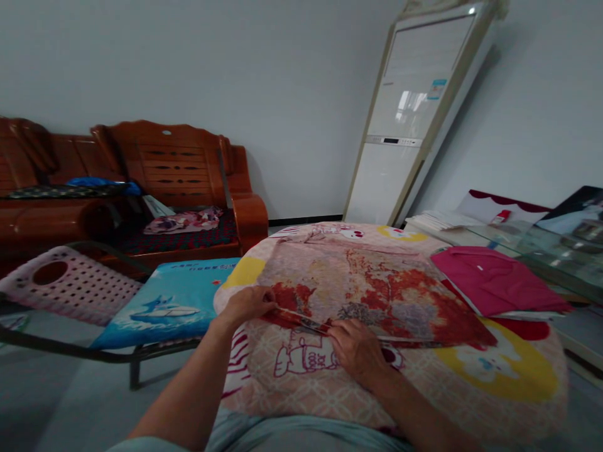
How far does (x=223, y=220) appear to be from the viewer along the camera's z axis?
1239 millimetres

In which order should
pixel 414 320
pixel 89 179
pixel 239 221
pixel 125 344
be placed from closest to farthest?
1. pixel 414 320
2. pixel 125 344
3. pixel 239 221
4. pixel 89 179

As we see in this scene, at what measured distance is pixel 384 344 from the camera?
1.195 ft

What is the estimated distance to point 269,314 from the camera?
429 mm

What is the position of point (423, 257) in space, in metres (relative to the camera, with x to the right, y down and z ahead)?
(0.440, 0.151, 0.664)

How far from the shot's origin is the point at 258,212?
1014mm

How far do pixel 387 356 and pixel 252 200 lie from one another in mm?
925

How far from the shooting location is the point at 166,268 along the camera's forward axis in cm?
73.5

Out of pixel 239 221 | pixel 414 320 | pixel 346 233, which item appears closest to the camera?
pixel 414 320

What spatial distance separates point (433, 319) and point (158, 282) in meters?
0.785

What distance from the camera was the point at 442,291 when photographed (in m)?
0.509

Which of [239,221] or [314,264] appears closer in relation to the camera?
[314,264]

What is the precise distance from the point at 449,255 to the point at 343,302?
406 millimetres

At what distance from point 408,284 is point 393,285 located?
1.89 inches

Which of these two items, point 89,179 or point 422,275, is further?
point 89,179

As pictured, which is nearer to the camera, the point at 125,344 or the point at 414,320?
the point at 414,320

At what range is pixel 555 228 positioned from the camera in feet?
2.938

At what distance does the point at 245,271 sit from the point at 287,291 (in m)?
0.152

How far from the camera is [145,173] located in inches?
47.93

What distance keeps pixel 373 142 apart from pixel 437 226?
88.1 centimetres

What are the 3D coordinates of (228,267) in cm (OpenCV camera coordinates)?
(-26.1, 19.8, 73.1)

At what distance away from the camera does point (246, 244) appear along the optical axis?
1.029 m

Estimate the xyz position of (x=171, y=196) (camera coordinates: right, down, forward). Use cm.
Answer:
(-77.9, -23.3, 128.9)
